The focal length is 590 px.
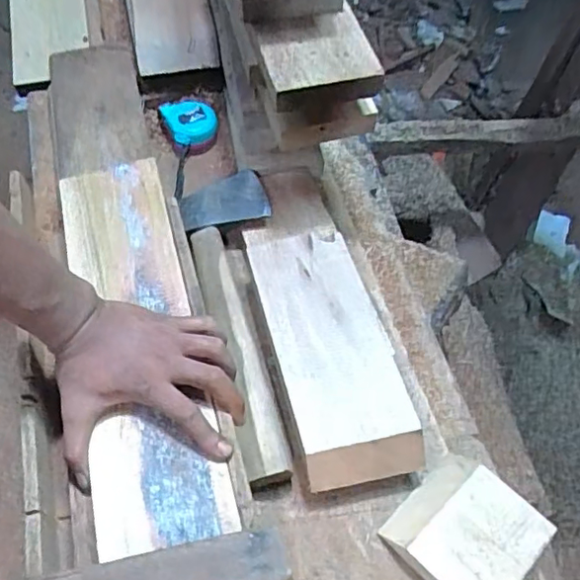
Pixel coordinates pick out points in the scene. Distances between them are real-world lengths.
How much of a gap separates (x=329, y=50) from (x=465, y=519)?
18.14 inches

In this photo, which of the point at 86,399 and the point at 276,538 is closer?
the point at 276,538

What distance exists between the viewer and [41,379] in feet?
1.682

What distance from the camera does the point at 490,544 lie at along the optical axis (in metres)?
0.490

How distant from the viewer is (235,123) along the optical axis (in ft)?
2.455

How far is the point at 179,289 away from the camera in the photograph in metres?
0.533

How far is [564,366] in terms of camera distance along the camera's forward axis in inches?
63.94

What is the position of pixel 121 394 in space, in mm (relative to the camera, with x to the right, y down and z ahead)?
(-134, 83, 451)

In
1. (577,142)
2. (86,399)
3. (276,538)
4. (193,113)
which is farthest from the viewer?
(577,142)

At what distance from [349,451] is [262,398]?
0.097 metres

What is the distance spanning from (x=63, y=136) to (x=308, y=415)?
0.457m

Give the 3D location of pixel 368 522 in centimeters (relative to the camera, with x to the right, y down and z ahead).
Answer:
(6.9, 20.7, 52.0)

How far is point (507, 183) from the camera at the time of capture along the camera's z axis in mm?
1310

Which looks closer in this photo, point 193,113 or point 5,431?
point 193,113

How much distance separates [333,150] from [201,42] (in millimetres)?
230

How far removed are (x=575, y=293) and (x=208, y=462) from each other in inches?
62.69

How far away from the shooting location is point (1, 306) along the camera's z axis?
0.400m

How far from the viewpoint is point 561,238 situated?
1.911 m

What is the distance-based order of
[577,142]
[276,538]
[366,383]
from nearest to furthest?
1. [276,538]
2. [366,383]
3. [577,142]

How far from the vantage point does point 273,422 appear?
21.30 inches

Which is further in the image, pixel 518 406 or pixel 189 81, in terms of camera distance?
pixel 518 406

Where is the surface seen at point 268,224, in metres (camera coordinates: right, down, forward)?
(-0.026, -0.074, 0.678)

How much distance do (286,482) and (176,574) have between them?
0.549 ft
